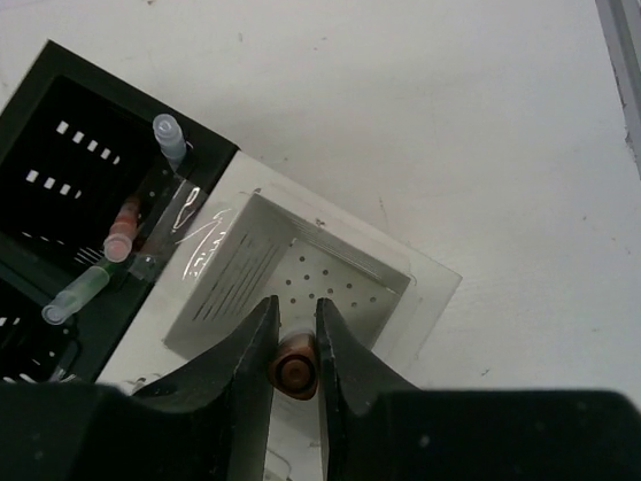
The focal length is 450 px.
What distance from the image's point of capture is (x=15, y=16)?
36.8 centimetres

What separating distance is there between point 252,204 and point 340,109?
0.535ft

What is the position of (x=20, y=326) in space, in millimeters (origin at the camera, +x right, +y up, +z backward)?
(-186, -53, -272)

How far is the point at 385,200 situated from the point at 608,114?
0.533ft

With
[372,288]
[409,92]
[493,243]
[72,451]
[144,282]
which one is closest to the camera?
[72,451]

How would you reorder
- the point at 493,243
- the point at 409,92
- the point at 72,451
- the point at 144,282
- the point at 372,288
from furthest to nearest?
the point at 409,92 → the point at 493,243 → the point at 372,288 → the point at 144,282 → the point at 72,451

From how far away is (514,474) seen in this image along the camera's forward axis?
30 mm

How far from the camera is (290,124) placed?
32.9 centimetres

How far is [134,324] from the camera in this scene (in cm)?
18.4

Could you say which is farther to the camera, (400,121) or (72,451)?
(400,121)

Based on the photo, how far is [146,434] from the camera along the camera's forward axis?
0.040 metres

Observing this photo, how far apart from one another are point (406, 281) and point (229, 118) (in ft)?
0.695

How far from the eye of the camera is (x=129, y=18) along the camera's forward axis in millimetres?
357

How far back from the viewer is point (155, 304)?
0.185m

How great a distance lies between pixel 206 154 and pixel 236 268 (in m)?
0.055

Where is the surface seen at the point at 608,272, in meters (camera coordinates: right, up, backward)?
(0.188, -0.021, -0.292)

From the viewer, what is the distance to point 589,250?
296mm

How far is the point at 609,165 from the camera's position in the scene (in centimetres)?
30.4

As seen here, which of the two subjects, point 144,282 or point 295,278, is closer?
point 144,282

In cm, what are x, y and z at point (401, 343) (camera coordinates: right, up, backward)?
(3.1, -4.0, -17.2)

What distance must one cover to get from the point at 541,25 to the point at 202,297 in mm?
303

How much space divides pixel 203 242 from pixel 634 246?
0.276 meters

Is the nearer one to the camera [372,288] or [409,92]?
[372,288]
